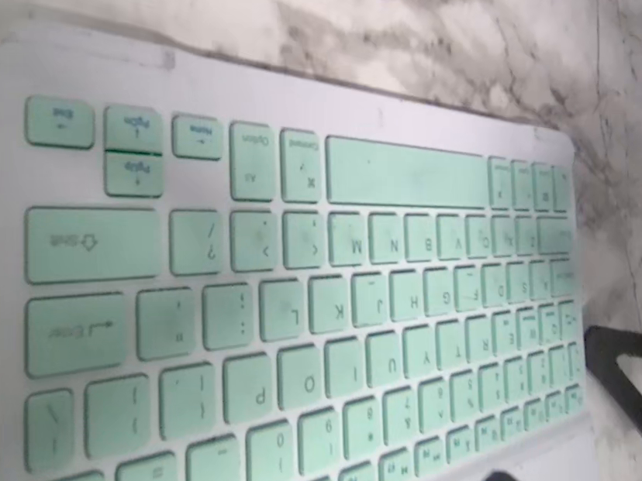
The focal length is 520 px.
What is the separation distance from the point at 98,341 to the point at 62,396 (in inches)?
0.48

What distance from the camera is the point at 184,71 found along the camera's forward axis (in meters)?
0.120

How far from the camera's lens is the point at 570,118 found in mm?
271

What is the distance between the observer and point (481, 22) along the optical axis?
0.220m

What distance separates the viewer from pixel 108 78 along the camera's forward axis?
107 mm

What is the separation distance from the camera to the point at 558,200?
9.92 inches

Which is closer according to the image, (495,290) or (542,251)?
(495,290)

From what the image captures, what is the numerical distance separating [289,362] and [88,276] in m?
0.059

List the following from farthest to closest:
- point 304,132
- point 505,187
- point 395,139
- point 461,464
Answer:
point 505,187 > point 461,464 > point 395,139 > point 304,132

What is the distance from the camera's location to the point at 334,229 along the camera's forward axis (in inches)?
6.05

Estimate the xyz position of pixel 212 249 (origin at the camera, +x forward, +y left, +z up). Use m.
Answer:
(0.124, 0.027, -0.002)

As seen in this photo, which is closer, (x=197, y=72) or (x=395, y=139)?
(x=197, y=72)

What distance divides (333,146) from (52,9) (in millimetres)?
85

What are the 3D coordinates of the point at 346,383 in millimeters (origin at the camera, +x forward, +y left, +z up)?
(155, -5, -38)

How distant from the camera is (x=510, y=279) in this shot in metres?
0.221

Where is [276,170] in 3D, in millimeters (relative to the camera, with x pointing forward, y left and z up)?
(139, 13, 18)

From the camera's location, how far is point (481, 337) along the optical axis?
0.205m

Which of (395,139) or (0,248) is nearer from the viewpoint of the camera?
(0,248)

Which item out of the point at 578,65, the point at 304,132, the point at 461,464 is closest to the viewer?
the point at 304,132

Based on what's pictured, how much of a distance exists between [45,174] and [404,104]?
0.395 feet

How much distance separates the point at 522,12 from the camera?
24.4cm

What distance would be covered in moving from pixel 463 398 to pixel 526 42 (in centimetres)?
14.6
